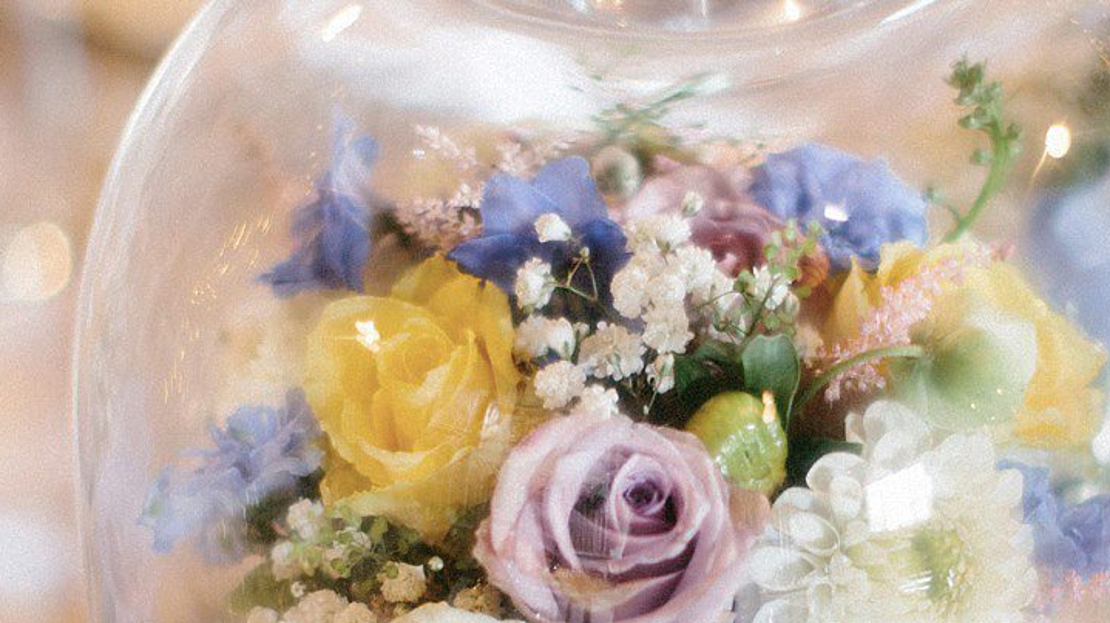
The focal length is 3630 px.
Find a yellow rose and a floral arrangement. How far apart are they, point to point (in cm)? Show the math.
Yellow rose: at (416, 395), depth ≈ 69.5 cm
Floral arrangement: at (646, 492), depth ≈ 68.7 cm
Offset across the image ≈ 4.8 cm
Depth offset = 69.5 - 68.7 = 0.8 cm
Straight-line distance = √(offset across the image² + depth offset²) = √(4.8² + 0.8²) = 4.9 cm
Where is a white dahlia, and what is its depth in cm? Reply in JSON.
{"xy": [890, 572], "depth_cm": 70.3}
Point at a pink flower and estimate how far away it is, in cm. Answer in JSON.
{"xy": [618, 538], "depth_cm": 68.5}
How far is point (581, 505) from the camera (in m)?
0.688
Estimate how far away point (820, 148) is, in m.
0.715
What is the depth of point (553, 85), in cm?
72.3
